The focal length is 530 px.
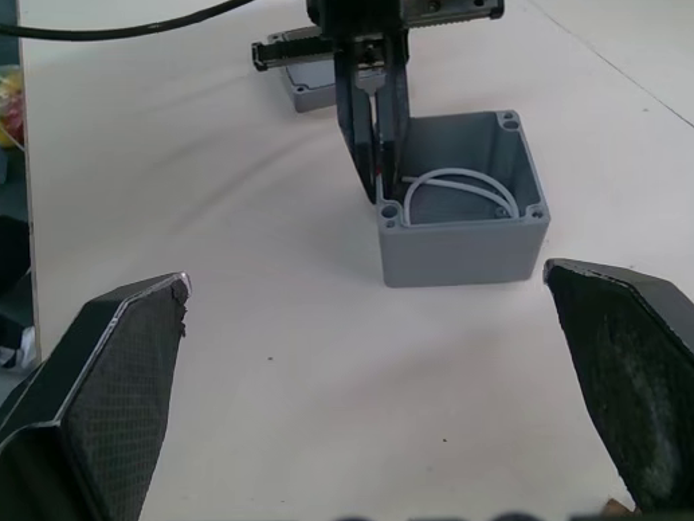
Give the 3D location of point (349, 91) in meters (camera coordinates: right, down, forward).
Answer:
(0.001, -0.077, 0.241)

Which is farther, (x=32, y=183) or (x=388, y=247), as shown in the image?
(x=32, y=183)

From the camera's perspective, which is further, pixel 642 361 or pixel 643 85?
pixel 643 85

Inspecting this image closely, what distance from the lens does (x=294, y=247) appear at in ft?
0.905

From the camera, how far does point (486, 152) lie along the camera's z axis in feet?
0.900

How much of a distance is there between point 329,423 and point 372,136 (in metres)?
0.131

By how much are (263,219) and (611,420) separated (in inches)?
9.08

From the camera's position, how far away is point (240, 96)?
0.360 meters

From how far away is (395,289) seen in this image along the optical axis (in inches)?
10.15

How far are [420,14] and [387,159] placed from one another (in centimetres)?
6.5

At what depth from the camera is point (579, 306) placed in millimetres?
92

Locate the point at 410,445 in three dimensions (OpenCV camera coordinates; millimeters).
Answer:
(25, 74, 210)

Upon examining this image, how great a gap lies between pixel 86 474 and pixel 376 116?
20.9cm

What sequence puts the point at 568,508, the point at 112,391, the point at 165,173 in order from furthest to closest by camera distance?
1. the point at 165,173
2. the point at 568,508
3. the point at 112,391

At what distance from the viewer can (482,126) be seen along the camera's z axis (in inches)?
10.51

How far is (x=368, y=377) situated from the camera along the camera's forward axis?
228 millimetres

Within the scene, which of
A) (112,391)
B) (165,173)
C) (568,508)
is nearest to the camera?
(112,391)

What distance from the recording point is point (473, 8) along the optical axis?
243 millimetres

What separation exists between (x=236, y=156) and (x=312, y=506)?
0.209 meters

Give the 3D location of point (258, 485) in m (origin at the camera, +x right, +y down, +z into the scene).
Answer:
(-0.034, 0.088, 0.202)

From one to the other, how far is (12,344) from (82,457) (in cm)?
109.1

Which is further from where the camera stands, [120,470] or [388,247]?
[388,247]

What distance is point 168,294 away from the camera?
0.093m
